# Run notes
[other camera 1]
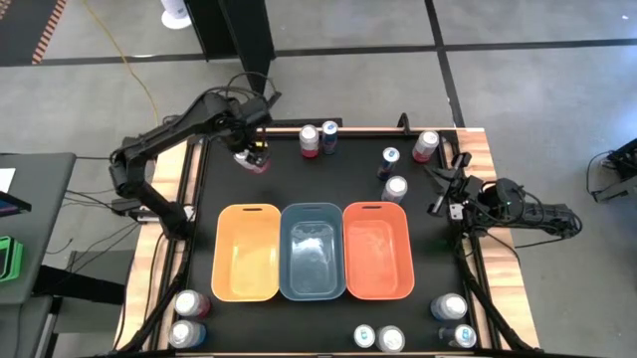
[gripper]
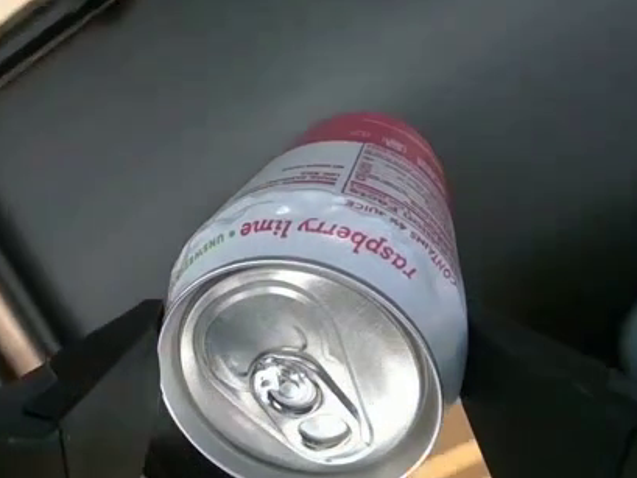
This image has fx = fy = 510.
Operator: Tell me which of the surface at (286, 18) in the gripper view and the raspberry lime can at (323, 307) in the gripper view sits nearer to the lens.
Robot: the raspberry lime can at (323, 307) in the gripper view
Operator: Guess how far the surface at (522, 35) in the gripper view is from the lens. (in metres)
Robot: about 0.313 m
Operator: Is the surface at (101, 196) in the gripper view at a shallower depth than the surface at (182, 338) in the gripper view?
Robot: no
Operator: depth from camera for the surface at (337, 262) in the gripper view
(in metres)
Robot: about 0.088 m
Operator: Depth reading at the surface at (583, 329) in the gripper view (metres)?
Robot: about 0.337 m
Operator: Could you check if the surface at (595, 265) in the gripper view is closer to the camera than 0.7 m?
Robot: yes
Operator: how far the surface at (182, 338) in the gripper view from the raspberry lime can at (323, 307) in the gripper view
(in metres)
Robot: about 0.029 m
